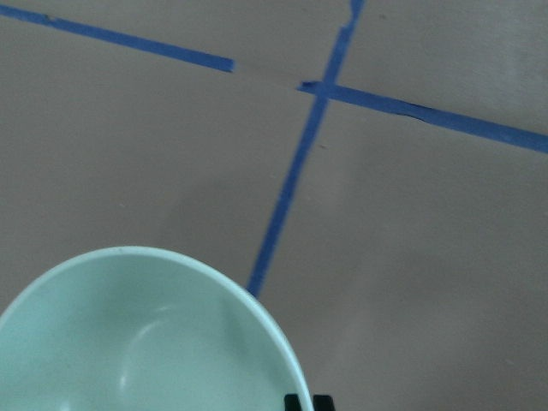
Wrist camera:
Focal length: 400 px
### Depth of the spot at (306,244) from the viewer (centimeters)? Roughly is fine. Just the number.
25

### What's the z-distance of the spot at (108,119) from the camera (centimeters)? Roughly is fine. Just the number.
31

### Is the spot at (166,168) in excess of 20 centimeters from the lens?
yes

